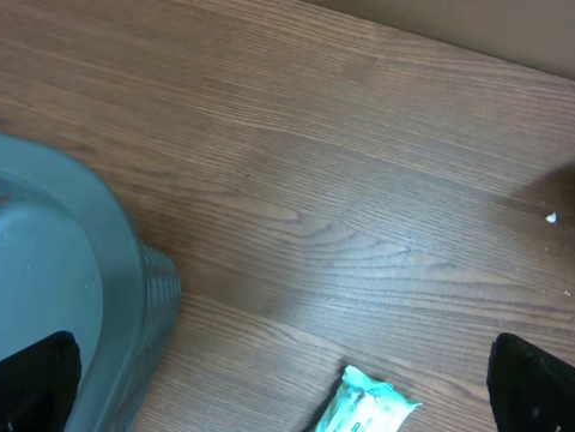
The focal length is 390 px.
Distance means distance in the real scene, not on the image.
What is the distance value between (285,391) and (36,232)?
32.7cm

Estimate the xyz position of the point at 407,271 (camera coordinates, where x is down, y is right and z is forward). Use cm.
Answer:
(6.3, 13.5, 44.1)

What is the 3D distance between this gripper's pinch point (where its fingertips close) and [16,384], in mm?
54

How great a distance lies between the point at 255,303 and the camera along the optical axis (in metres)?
0.434

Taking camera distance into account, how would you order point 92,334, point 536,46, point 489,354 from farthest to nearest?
point 536,46, point 92,334, point 489,354

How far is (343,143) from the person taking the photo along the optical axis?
46.0 cm

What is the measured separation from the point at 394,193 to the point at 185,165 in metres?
0.246

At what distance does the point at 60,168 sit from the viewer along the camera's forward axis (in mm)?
168

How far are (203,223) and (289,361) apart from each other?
0.182 metres

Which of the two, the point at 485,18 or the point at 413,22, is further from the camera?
the point at 413,22

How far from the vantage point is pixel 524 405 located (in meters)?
0.076

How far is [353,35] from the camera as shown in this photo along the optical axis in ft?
1.566

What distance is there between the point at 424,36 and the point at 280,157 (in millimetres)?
233

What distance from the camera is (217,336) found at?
0.429m

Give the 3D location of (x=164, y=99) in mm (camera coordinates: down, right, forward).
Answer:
(-141, -148, 465)

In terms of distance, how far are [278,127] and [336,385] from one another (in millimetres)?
298

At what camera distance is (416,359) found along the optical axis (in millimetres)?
428

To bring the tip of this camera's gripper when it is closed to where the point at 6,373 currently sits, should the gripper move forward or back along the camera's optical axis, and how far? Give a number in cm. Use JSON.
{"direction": "back", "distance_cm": 2.5}

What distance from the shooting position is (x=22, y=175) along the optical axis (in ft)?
0.551

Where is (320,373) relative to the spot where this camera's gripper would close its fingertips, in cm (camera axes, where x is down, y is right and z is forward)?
(13.8, 3.9, 33.0)

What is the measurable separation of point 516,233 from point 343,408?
27.5 centimetres

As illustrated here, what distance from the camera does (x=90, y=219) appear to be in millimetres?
165

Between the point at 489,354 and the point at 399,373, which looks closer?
the point at 489,354

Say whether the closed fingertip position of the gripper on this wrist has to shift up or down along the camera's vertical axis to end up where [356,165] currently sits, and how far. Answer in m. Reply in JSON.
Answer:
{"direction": "up", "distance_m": 0.093}

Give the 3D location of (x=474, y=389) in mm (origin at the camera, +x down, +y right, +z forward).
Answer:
(189, 204, 424)

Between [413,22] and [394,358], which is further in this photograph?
[413,22]

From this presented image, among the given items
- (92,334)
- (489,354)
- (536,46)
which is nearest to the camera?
(489,354)
